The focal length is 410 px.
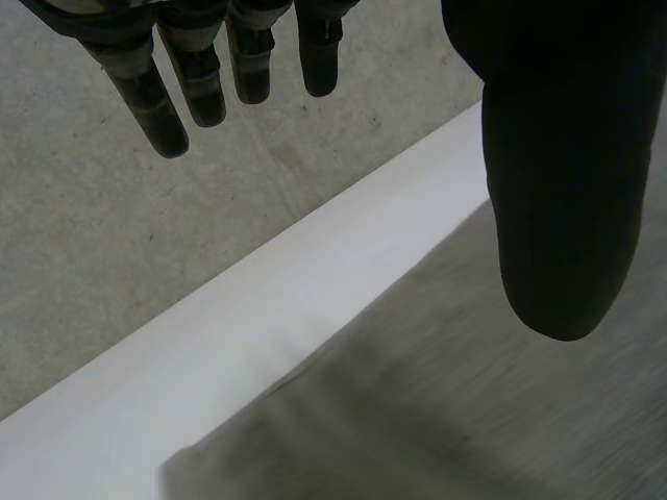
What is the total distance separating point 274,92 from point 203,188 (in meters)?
0.188

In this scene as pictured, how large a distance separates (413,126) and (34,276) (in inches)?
25.62

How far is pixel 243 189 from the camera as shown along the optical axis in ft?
2.091

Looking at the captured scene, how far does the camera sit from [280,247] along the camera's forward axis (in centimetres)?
61.1

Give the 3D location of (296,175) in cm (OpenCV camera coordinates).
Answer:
(-6.3, -12.9, 67.6)

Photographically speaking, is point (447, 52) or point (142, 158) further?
point (447, 52)

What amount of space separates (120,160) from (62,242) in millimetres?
131

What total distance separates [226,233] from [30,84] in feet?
0.995

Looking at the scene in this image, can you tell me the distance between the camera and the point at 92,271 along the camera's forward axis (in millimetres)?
554

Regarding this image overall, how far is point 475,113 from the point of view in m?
0.770

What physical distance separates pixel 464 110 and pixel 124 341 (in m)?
0.739

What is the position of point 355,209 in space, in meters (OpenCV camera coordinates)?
(0.031, -0.063, 0.595)

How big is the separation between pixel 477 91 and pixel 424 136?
0.557 feet

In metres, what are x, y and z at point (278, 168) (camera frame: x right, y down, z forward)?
(-0.090, -0.138, 0.660)

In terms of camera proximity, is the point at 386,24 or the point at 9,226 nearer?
the point at 9,226

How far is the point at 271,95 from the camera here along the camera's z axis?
0.638 m

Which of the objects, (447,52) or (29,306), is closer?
(29,306)

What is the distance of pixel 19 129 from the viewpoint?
1.632 feet

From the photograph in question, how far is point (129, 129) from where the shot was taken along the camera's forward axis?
553mm

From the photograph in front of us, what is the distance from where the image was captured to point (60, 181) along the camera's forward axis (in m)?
0.524

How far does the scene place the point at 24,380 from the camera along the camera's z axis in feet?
1.752
